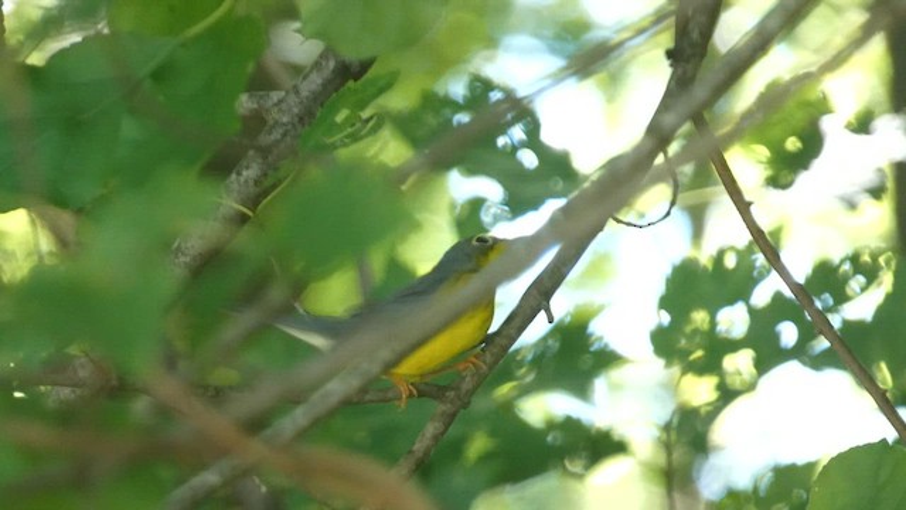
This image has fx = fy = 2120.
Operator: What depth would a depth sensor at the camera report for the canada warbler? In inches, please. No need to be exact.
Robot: Approximately 42 in.
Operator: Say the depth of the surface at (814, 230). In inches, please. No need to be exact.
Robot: Approximately 52 in.
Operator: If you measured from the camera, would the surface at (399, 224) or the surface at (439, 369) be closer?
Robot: The surface at (399, 224).
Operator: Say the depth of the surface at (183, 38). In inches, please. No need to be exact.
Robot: Approximately 30 in.
